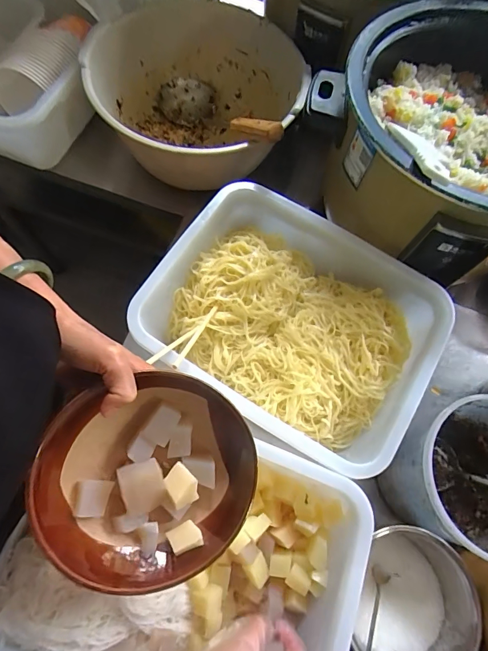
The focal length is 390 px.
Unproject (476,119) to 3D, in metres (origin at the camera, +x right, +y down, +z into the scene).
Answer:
(0.306, -0.270, 0.510)

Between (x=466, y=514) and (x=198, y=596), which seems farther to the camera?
(x=466, y=514)

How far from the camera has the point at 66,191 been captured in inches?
31.83

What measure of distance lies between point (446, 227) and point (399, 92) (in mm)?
195

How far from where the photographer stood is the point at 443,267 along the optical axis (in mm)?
493

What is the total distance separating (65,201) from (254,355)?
2.120 feet

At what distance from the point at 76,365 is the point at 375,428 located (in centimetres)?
34.0

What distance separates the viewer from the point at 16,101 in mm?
609

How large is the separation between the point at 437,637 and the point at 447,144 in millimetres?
564

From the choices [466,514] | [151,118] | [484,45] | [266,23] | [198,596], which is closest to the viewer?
[198,596]

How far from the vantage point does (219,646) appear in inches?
13.54

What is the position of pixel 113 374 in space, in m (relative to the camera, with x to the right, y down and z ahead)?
(-0.100, 0.037, 0.296)

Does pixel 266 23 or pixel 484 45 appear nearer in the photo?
pixel 484 45

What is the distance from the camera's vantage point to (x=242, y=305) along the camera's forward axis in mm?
497

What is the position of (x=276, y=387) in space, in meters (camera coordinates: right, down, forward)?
(0.039, 0.074, 0.462)

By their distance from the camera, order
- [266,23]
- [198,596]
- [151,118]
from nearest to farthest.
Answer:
[198,596]
[266,23]
[151,118]

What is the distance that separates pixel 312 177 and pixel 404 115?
15.4 cm

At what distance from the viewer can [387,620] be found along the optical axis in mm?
417

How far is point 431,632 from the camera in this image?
409mm

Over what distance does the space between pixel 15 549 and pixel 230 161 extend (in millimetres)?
514

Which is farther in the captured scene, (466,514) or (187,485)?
(466,514)

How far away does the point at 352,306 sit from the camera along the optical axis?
50.4cm

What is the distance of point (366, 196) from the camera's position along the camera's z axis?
57.7 centimetres
